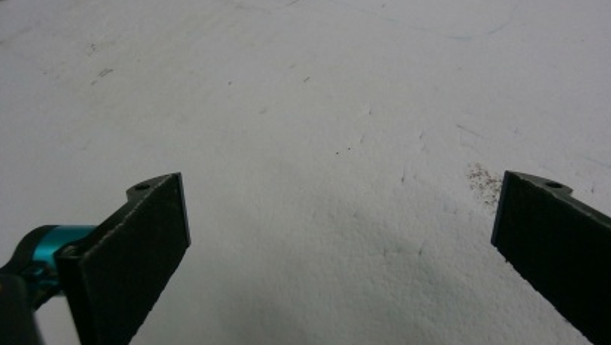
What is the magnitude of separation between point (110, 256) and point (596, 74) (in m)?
0.229

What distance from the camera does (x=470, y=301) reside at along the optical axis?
0.372 feet

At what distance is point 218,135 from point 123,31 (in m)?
0.128

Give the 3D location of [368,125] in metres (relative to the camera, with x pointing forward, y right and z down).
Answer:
(0.160, 0.031, -0.024)

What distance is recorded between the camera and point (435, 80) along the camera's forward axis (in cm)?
17.4

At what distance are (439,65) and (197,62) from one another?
0.143 meters

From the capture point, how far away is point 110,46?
0.214 meters

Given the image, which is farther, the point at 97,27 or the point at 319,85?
the point at 97,27

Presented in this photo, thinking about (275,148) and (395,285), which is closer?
(395,285)

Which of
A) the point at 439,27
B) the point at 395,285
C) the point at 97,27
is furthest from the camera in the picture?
the point at 97,27

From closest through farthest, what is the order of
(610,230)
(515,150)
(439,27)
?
(610,230), (515,150), (439,27)

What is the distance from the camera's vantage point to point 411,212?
0.133 meters

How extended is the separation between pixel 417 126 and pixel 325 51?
0.250 ft

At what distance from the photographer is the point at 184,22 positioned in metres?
0.223

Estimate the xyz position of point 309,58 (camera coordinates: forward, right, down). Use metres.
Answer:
(0.192, 0.002, -0.068)

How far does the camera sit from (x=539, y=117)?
0.511 feet

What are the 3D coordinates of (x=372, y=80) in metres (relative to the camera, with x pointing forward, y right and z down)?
(0.178, 0.037, -0.051)

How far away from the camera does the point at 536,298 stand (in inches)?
4.42

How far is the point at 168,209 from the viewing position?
0.083 metres

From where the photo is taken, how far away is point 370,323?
112mm

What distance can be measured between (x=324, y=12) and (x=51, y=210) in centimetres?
19.4

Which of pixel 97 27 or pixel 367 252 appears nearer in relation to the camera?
pixel 367 252

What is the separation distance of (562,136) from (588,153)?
0.039 ft
